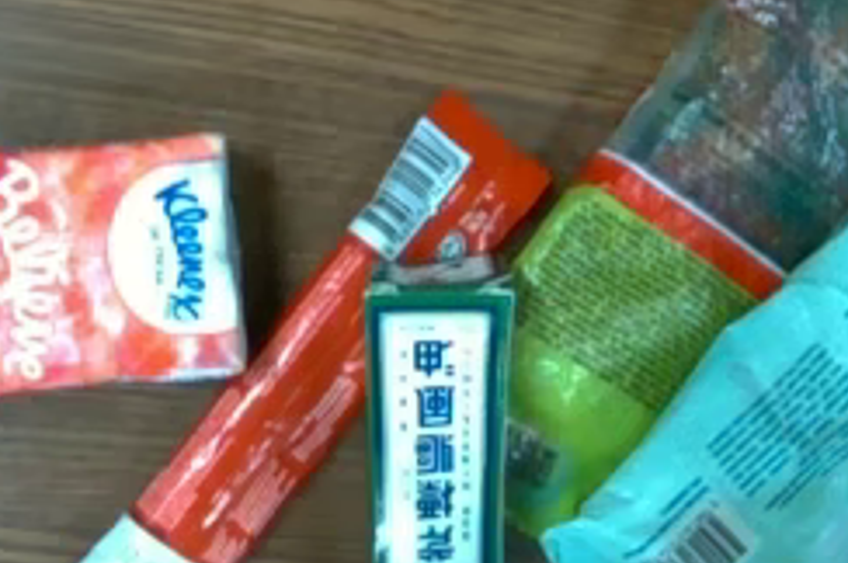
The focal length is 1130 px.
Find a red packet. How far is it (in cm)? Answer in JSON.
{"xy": [50, 251], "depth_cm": 22.5}
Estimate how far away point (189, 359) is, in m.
0.239
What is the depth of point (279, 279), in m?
0.269
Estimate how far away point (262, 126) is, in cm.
26.5
